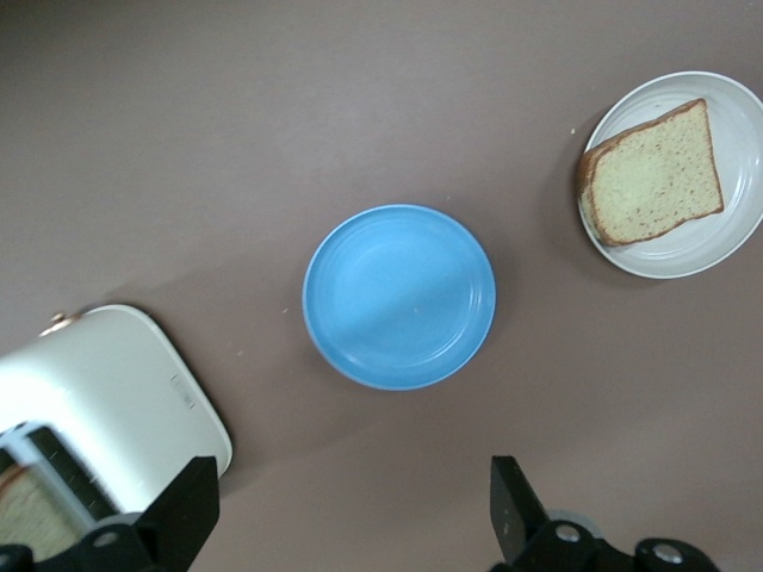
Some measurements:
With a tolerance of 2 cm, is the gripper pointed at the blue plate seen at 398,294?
no
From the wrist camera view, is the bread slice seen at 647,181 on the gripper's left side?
no
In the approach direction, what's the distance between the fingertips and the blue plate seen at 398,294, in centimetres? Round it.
34 cm
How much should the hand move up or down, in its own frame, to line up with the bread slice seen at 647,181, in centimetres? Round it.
14 cm up
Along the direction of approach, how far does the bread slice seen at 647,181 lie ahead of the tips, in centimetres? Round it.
29 cm
